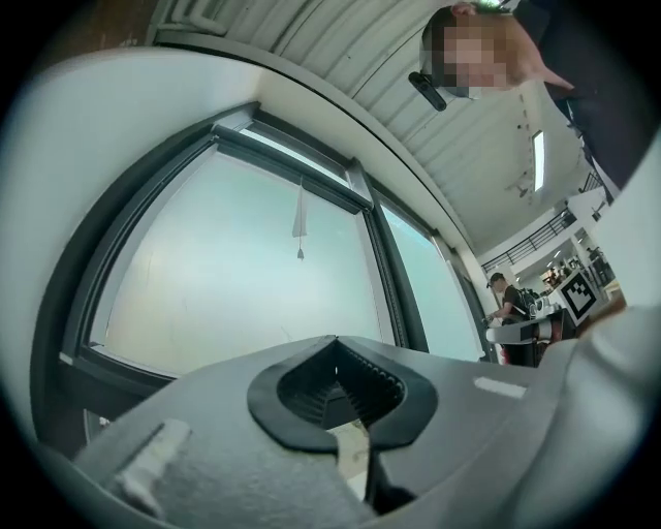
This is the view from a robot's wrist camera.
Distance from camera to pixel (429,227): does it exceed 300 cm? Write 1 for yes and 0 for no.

0

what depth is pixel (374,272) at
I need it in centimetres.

Around 64.0 cm.

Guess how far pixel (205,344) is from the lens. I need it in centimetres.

Around 23.2 cm.

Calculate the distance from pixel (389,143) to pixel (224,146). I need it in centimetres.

Around 131.0 cm.

